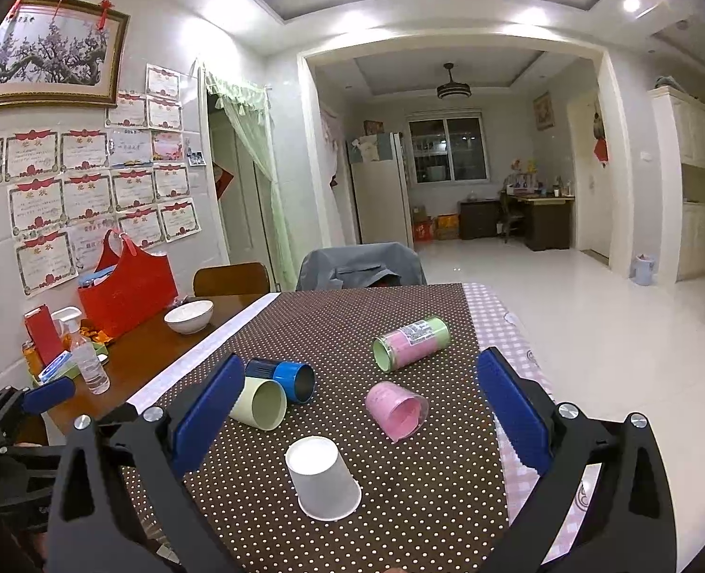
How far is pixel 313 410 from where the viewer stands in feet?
1.416

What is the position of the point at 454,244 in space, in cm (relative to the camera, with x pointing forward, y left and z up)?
(431.8, -158.9, 64.5)

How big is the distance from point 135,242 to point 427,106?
4.914 m

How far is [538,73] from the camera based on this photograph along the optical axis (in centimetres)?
262.1

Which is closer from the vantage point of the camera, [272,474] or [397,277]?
[272,474]

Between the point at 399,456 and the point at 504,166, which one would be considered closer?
the point at 399,456

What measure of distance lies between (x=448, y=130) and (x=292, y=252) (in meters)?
3.711

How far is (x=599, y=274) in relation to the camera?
228.6 centimetres

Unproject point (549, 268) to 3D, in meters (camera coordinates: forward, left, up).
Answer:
(2.746, -2.218, 0.179)

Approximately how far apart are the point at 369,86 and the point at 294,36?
6.959ft

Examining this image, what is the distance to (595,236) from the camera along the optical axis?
9.425 ft

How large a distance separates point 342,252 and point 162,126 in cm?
120.5

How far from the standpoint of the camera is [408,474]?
0.954 feet

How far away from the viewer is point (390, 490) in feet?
0.901

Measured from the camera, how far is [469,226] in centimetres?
451.5

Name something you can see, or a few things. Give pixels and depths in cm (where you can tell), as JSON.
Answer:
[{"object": "pink-and-green can", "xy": [410, 342], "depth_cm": 48.5}, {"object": "white paper cup", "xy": [322, 479], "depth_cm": 22.8}, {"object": "pink cup", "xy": [397, 408], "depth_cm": 35.5}, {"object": "pale green cup", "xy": [260, 401]}, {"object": "blue cup", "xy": [286, 376], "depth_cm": 42.8}]

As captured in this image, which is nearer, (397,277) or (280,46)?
(397,277)

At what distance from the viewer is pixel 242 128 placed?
6.059ft
